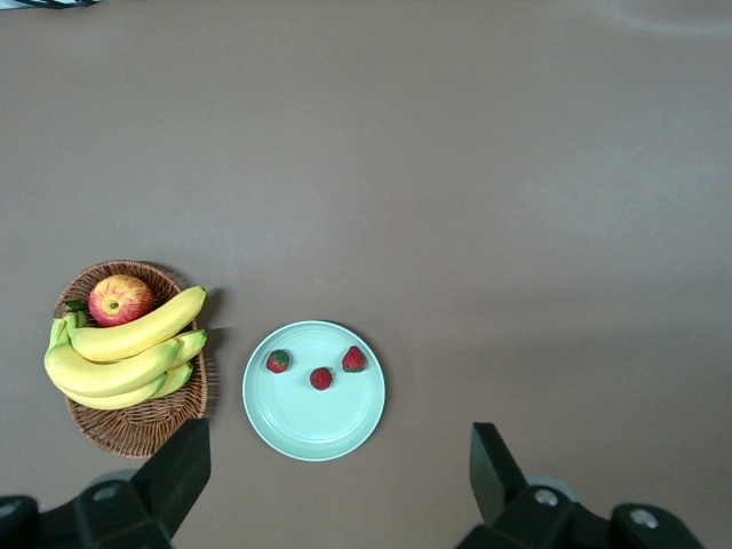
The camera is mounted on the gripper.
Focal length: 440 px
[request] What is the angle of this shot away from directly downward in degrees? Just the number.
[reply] 3
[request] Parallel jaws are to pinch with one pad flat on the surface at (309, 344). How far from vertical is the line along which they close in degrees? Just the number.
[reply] 3
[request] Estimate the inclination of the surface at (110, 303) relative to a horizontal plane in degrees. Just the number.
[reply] 12
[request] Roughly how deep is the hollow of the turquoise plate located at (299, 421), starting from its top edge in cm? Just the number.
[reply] 1.4
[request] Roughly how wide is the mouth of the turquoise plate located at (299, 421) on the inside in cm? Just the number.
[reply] 18.8
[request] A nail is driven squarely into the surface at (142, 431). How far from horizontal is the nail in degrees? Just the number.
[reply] 66
